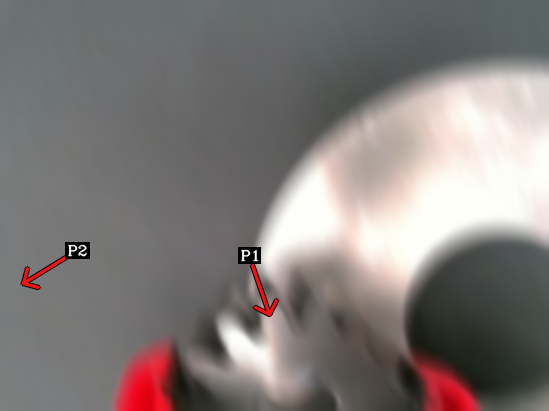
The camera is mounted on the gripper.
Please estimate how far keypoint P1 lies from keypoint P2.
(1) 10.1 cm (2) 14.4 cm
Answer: 1
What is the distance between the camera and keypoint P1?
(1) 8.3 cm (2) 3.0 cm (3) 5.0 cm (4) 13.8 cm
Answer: 1
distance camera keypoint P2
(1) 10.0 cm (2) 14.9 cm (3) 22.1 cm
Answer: 2
